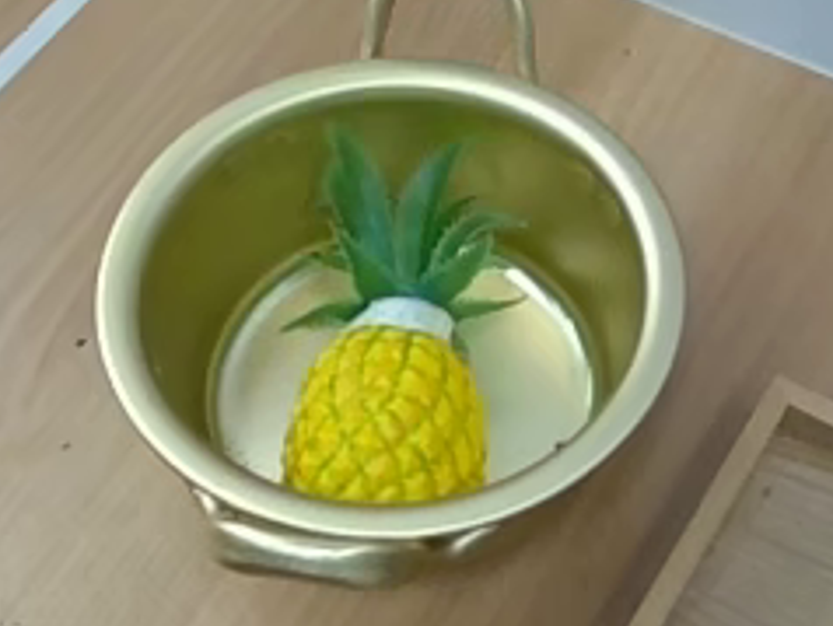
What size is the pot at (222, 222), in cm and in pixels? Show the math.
Real size ≈ 16.5 cm
Edge pixels: (160, 451), (615, 137)
Apparent size = √((615 - 160)² + (451 - 137)²) = 553 px
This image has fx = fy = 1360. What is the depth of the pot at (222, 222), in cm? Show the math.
Depth = focal length × real size / apparent size = 1360 × 16.5 / 553 = 40.6 cm
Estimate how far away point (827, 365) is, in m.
0.454
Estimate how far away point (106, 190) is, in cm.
49.5
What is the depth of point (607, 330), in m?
0.432
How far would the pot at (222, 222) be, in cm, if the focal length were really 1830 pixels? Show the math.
Depth = focal length × real size / apparent size = 1830 × 16.5 / 553 = 54.6 cm
